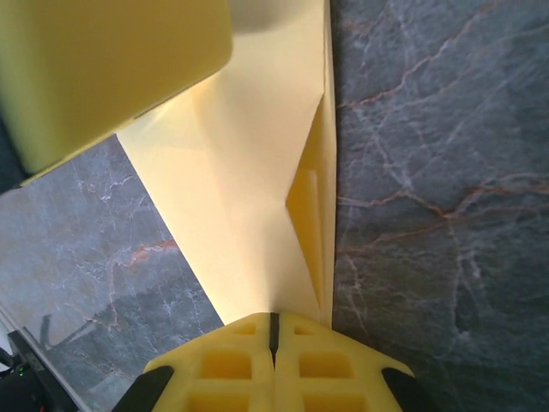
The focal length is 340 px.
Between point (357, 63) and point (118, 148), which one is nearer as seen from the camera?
point (357, 63)

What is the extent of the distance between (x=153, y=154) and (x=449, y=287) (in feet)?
0.306

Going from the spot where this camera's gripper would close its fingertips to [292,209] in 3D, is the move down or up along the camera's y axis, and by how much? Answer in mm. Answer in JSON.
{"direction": "up", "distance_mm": 34}

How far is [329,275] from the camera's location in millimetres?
79

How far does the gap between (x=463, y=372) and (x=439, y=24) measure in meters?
0.063

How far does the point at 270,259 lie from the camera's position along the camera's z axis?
0.088 m

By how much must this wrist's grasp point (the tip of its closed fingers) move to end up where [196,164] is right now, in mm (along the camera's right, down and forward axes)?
(-24, -46, 3)

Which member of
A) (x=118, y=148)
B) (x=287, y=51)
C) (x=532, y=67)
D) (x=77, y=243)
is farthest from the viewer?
(x=77, y=243)

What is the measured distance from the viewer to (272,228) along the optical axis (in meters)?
0.085

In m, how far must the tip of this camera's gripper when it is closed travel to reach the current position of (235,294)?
0.018

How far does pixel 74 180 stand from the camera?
169 mm

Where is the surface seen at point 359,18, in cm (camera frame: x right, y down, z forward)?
(1.5, -3.3, 6.0)

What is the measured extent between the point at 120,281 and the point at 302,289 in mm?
116

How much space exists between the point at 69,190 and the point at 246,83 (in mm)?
144

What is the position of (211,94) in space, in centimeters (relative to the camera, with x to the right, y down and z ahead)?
(-1.7, -2.7, 8.5)

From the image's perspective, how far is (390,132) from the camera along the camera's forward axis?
0.062 meters

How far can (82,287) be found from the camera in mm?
204

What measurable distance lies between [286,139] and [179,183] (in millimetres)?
45

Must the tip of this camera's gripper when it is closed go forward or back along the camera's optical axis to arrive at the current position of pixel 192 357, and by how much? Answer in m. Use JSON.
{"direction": "back", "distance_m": 0.026}

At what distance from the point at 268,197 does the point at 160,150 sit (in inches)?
1.77

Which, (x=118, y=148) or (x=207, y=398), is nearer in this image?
(x=207, y=398)

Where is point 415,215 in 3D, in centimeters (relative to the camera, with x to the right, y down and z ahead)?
(2.6, 0.2, 6.3)

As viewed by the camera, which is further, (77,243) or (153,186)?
(77,243)

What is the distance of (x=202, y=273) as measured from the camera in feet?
0.366

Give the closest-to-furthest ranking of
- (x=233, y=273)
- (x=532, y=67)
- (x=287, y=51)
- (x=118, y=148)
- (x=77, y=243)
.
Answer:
(x=532, y=67)
(x=287, y=51)
(x=233, y=273)
(x=118, y=148)
(x=77, y=243)

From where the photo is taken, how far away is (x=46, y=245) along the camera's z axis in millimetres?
234

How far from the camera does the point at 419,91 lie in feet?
0.186
